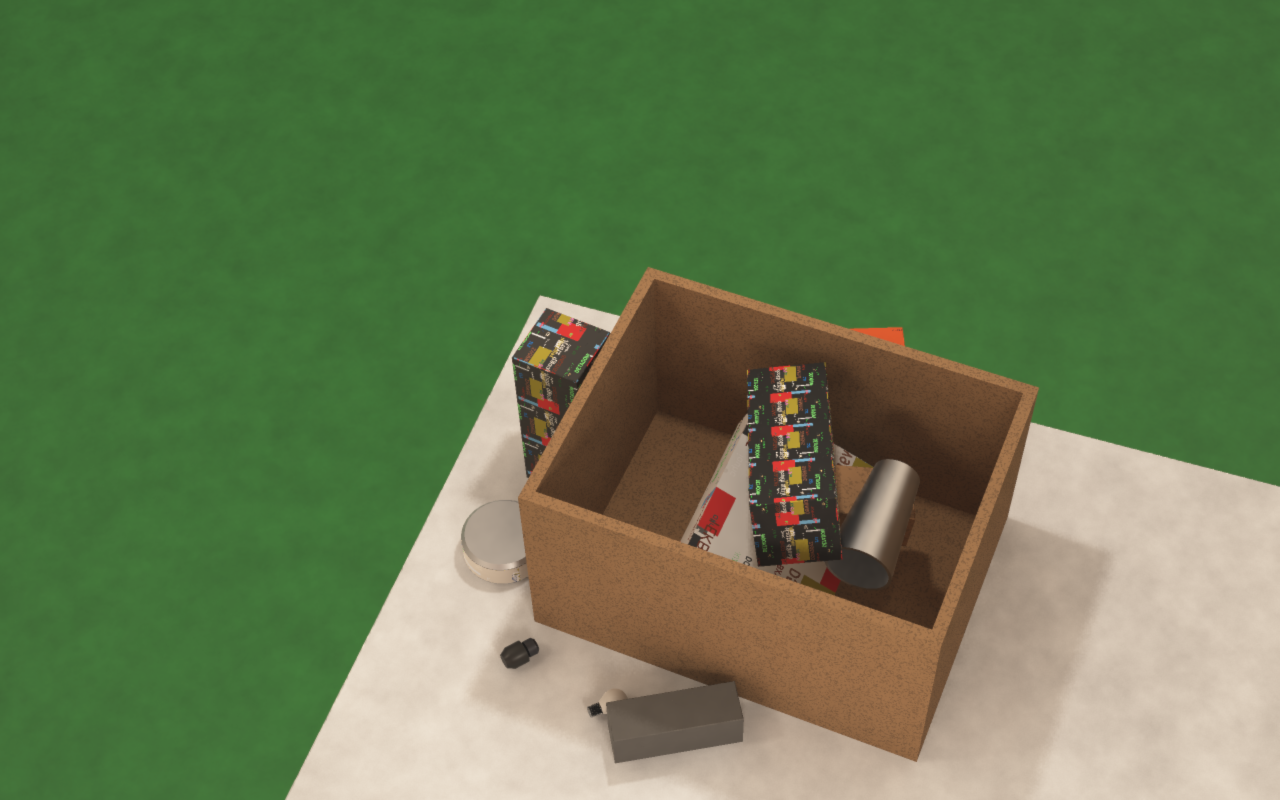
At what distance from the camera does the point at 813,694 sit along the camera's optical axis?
5.692 feet

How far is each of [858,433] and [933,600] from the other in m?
0.185

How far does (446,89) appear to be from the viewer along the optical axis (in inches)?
140.15

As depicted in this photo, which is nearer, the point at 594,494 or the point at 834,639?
the point at 834,639

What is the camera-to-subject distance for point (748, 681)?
5.799 ft

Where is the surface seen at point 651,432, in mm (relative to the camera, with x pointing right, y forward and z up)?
(12, 1991, -35)

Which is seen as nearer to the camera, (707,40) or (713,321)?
(713,321)

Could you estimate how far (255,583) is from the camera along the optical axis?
9.493ft

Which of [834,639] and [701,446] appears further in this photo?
[701,446]

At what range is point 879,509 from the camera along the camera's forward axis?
1.720 metres

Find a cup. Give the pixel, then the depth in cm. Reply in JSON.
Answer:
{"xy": [876, 526], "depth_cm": 170.7}

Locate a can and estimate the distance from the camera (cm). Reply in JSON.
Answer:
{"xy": [495, 542], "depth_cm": 187.2}

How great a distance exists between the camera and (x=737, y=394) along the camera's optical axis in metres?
1.926

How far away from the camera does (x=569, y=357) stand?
179.7 centimetres

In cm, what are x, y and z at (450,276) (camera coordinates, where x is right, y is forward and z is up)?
(-33.4, 327.0, 21.8)

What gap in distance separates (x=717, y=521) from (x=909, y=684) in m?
0.259

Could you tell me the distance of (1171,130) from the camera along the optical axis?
135.76 inches

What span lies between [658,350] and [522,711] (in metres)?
0.399

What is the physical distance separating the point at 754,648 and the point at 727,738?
0.104 meters
